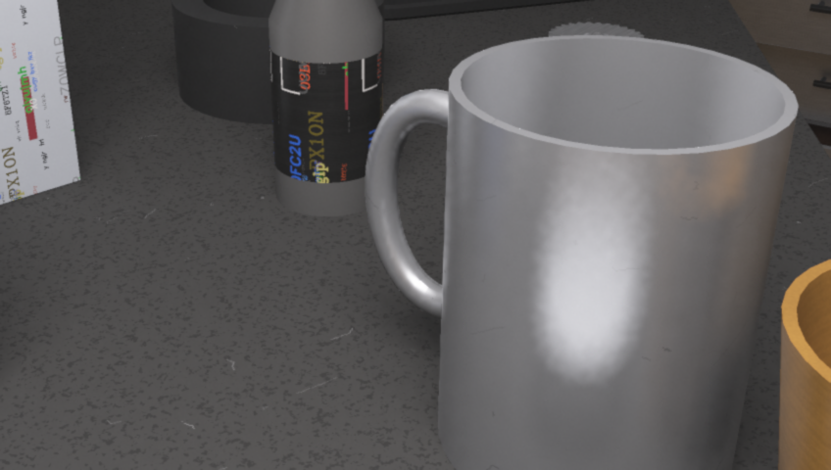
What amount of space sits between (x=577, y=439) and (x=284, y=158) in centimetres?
20.9

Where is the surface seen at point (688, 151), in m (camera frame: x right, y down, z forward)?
(0.060, -0.018, 0.249)

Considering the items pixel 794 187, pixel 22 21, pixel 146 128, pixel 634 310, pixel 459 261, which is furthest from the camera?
pixel 146 128

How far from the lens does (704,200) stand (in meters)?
0.26

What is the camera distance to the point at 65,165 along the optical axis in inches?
18.68

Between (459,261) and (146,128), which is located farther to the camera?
(146,128)

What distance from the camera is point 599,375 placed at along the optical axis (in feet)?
0.90

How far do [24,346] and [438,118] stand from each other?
15.9 centimetres

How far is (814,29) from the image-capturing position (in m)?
1.69

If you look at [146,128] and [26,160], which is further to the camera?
[146,128]

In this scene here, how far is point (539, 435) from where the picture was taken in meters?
0.29

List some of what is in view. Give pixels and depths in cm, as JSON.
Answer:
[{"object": "mug", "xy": [593, 249], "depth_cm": 25.9}]

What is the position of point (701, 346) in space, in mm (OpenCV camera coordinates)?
(69, 27, 275)

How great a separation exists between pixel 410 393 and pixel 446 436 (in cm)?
3.2

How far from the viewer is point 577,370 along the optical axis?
0.28 metres

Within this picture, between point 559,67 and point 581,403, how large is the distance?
10.0cm

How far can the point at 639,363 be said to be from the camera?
0.27 metres

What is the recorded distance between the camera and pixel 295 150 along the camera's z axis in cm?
44.7
